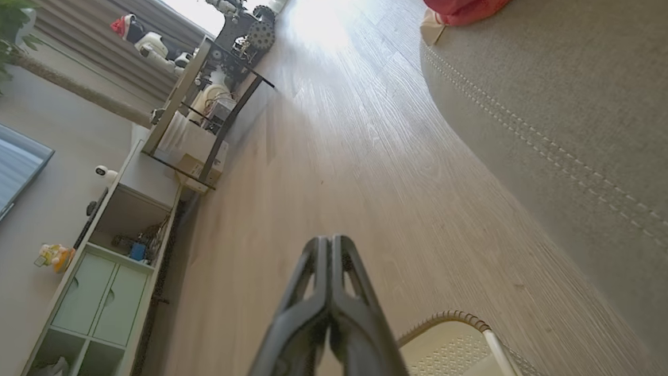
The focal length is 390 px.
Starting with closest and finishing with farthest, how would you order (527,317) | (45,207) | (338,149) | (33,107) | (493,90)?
1. (493,90)
2. (527,317)
3. (338,149)
4. (45,207)
5. (33,107)

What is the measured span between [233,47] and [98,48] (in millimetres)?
1274

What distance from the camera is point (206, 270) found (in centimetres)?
184.1

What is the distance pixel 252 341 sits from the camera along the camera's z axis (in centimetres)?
116.5

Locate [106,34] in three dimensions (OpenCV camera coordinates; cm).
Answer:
(-205.4, -138.1, 348.0)

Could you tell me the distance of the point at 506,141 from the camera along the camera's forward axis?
0.270 m

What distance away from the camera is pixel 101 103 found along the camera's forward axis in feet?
9.118

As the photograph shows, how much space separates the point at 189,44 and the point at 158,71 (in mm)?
389

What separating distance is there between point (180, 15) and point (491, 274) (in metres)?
3.733

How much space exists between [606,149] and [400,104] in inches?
36.11

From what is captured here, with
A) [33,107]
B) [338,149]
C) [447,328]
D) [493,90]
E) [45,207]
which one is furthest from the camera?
[33,107]

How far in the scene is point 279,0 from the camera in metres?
3.551

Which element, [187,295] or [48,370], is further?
[187,295]

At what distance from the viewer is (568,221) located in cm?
23.0

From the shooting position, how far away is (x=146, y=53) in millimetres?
3094

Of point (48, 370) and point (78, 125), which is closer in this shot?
point (48, 370)

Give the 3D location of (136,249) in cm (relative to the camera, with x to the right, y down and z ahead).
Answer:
(-110.1, 34.2, 218.0)

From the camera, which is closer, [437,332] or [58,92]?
[437,332]

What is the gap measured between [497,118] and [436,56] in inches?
4.66

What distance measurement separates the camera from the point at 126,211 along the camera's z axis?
228.3cm

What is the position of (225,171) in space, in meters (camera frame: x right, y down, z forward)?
(-0.677, -0.103, 2.465)

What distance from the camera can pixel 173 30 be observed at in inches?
139.72

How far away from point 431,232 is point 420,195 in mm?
101
